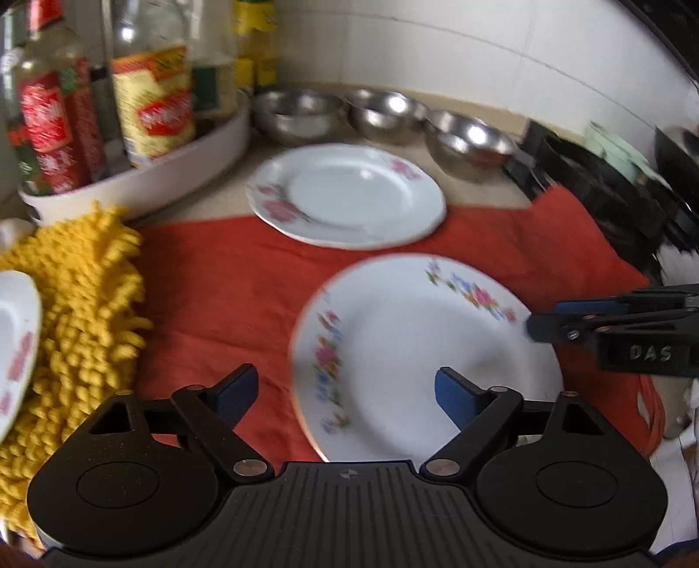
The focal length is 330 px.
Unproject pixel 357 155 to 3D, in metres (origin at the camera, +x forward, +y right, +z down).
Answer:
(0.331, 0.007, -0.149)

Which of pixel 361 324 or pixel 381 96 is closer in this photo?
pixel 361 324

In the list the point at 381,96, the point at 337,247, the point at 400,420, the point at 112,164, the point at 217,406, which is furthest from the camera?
the point at 381,96

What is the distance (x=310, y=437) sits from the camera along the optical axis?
0.15m

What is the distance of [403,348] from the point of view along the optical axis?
194mm

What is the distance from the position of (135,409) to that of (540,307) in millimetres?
269

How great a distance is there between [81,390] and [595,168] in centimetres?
69.6

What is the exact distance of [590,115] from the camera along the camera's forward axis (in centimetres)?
51.7

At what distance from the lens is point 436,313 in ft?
0.69

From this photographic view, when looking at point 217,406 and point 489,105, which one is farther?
point 489,105

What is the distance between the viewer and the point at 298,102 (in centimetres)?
35.9

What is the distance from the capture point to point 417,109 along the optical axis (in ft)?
1.26

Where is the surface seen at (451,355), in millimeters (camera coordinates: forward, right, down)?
(195, 62, 37)

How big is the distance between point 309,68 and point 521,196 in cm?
36.1

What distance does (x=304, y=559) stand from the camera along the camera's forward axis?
3.7 cm

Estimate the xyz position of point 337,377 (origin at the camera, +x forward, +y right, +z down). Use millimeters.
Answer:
(175, -8, 45)

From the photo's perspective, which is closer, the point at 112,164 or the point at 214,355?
the point at 214,355

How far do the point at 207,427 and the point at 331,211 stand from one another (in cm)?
22.6

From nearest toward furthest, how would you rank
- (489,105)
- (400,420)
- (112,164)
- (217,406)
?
(217,406) → (400,420) → (112,164) → (489,105)

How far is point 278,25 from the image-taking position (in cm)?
35.0

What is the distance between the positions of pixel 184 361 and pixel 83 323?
2.97 inches

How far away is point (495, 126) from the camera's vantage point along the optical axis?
522 mm

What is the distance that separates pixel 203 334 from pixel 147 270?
0.08 meters
